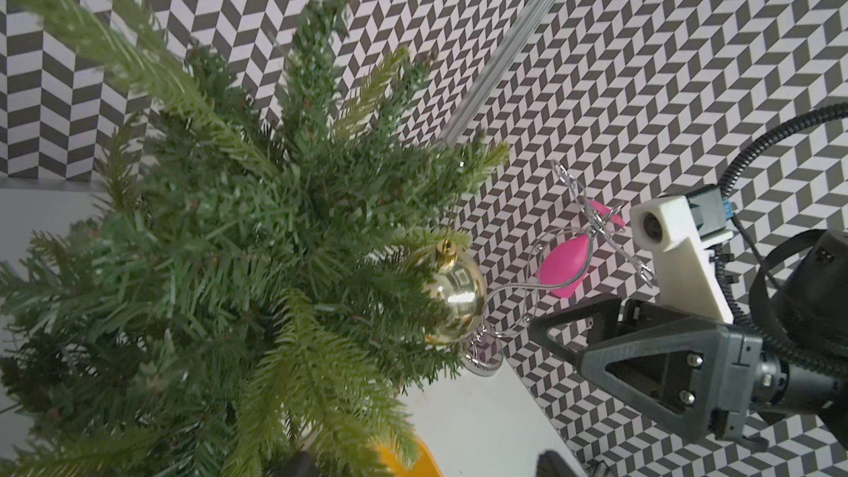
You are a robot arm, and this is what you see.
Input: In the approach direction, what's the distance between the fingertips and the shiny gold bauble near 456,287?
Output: About 113 mm.
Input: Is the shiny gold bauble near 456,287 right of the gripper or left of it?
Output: Right.
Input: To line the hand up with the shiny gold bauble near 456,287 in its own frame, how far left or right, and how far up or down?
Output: Right by 32 mm / down by 25 mm.
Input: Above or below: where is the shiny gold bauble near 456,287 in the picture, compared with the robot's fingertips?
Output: Above.
